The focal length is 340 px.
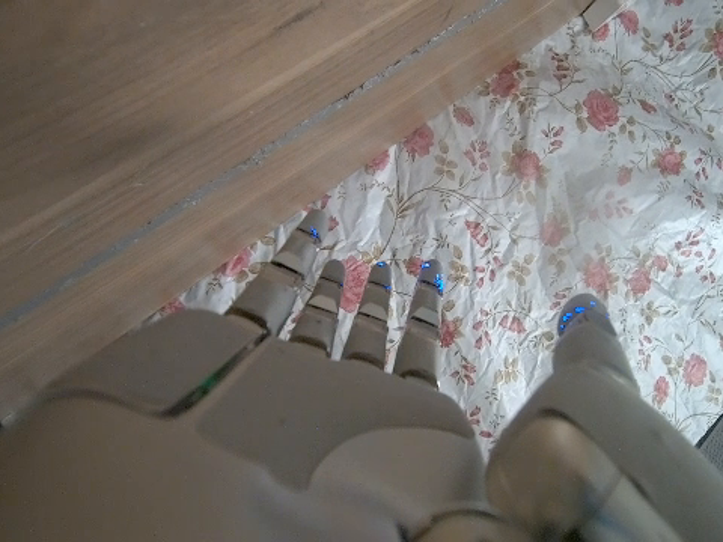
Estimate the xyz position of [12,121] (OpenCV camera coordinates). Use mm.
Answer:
(-134, -53, 149)

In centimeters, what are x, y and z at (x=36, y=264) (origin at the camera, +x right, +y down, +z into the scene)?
(-20.3, -0.3, 23.8)

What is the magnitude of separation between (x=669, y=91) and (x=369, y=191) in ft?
2.333

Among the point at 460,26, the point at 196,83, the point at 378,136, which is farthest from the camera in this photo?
the point at 378,136

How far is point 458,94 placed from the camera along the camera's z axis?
0.587 meters

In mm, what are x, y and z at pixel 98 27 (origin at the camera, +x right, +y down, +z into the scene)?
(-95, -82, 138)

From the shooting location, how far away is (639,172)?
0.604 meters

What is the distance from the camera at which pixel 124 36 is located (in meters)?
0.147

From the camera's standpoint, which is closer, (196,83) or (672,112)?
(196,83)

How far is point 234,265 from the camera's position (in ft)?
1.783

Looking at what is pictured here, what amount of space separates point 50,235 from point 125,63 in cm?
12.4

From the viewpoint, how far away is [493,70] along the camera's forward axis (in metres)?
0.592

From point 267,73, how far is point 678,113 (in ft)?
2.898

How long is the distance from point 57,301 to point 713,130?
1.112 meters

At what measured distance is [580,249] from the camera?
0.592 meters

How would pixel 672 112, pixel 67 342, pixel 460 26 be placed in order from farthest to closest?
pixel 672 112
pixel 67 342
pixel 460 26

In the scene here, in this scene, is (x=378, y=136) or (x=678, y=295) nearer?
(x=378, y=136)

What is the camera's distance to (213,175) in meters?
0.283

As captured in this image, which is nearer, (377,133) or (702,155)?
(377,133)

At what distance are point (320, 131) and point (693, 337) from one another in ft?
2.646

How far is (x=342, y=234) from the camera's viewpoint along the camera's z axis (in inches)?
22.54

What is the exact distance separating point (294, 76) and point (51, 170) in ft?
0.463

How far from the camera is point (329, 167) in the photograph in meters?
0.462
